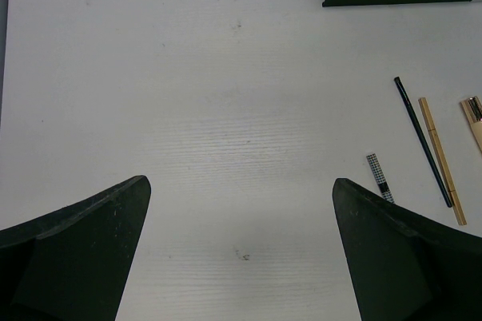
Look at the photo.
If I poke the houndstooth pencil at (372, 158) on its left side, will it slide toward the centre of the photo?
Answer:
no
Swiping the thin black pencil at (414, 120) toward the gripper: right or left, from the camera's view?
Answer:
left
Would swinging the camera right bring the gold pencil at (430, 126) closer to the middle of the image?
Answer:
yes
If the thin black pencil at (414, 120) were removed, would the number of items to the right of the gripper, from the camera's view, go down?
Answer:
yes
